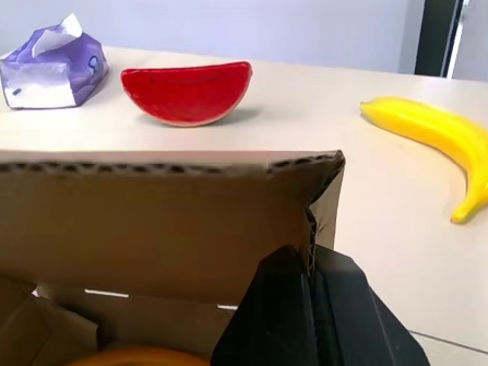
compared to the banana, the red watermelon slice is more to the left in this shot.
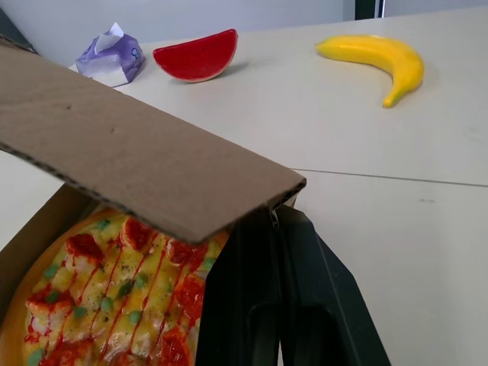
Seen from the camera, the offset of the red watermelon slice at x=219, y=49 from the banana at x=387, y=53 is 0.226 m left, 0.046 m up and 0.091 m forward.
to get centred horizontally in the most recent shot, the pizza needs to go right.
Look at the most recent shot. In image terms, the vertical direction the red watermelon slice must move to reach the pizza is down.
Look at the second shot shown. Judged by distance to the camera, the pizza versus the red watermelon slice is closer.
